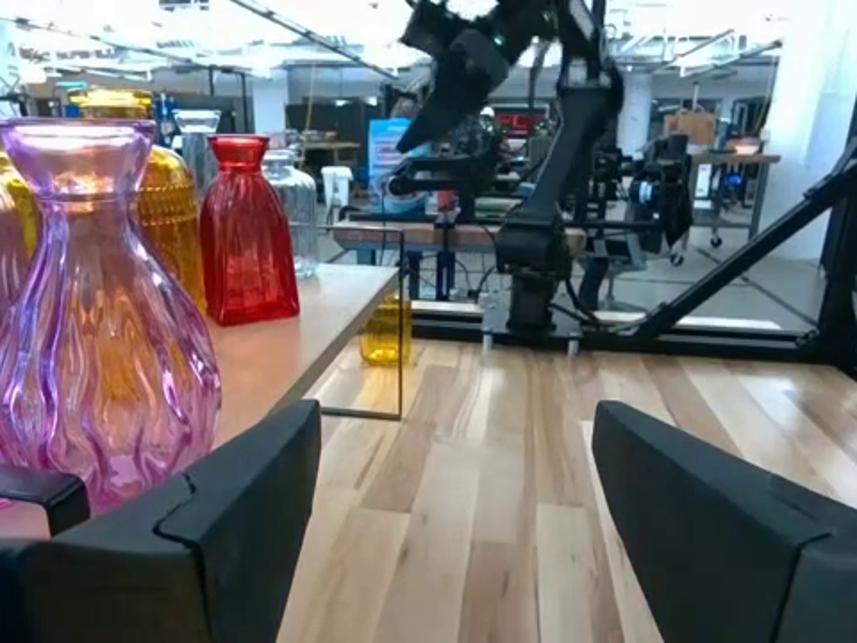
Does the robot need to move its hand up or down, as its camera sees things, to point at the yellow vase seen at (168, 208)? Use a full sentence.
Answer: Seen from the hand camera, aiming at the yellow vase seen at (168, 208) calls for a shift up.
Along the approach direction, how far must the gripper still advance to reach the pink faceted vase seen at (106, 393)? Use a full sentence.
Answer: Counting only the direction the gripper points, the pink faceted vase seen at (106, 393) is ahead of the jaw tips by 4.1 centimeters.
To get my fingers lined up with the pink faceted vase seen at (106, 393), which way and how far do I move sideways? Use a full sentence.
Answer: Taken left-right from the claw, the pink faceted vase seen at (106, 393) is located 9.2 centimeters to the left.
